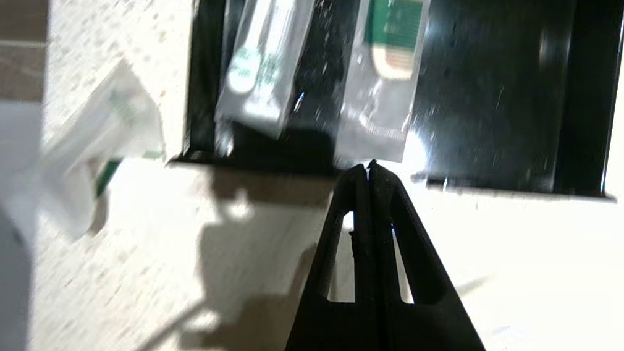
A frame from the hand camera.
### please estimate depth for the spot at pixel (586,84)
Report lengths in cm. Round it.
About 22 centimetres

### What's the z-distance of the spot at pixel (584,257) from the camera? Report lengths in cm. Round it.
About 22 centimetres

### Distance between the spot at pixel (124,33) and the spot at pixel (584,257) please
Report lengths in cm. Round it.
About 30 centimetres

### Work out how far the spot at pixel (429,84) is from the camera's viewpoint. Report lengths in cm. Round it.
About 23 centimetres

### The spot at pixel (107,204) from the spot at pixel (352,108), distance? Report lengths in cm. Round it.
About 16 centimetres

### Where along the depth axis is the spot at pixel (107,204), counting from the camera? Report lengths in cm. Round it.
About 25 centimetres

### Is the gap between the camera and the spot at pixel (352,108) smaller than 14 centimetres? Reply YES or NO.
NO

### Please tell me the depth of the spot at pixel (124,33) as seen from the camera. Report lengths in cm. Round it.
About 25 centimetres

